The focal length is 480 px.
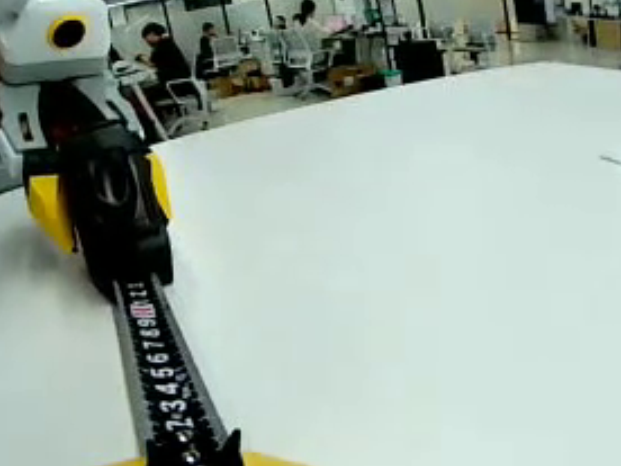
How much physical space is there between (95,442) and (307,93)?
5.081 metres

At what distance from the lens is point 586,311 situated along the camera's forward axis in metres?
0.173

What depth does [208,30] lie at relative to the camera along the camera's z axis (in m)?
5.218

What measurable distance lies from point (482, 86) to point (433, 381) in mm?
638

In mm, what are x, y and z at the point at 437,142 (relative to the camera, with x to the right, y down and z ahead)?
(117, -79, 415)

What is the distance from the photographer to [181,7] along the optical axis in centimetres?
514.3

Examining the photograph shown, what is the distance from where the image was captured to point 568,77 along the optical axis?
710 mm

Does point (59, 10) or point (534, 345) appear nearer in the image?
point (534, 345)

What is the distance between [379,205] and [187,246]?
0.122 metres

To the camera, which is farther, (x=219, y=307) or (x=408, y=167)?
(x=408, y=167)

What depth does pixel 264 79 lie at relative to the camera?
5.411 m

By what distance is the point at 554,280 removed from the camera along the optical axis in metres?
0.197

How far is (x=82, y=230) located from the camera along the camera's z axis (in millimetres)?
222

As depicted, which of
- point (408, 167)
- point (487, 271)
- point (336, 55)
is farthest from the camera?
point (336, 55)

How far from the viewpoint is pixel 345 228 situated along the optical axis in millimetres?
275

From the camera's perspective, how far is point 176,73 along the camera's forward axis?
4.362m

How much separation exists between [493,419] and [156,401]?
0.106 metres

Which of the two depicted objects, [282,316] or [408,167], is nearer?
[282,316]

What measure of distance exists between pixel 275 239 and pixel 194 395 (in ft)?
0.458

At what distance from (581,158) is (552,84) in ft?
1.303

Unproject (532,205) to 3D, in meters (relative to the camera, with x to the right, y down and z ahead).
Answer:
(0.138, -0.016, 0.270)

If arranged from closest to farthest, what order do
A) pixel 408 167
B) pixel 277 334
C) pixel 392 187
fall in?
pixel 277 334 < pixel 392 187 < pixel 408 167

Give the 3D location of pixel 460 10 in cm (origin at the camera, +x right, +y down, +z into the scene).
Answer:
(208.2, -281.5, 550.7)
